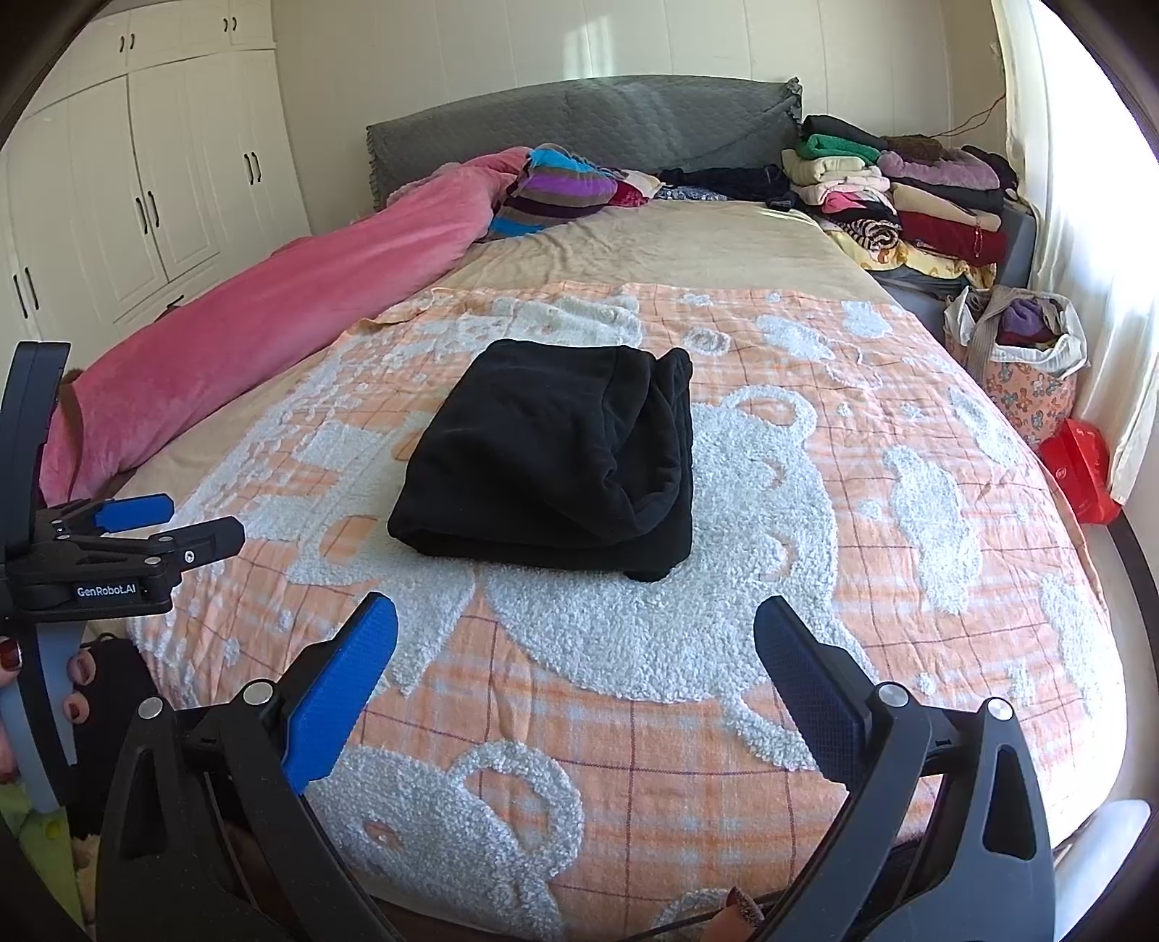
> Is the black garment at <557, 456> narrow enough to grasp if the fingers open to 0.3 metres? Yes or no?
Yes
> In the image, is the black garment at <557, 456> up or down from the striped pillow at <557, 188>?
down
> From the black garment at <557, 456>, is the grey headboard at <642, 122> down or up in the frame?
up
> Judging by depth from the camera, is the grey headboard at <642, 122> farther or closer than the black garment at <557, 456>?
farther
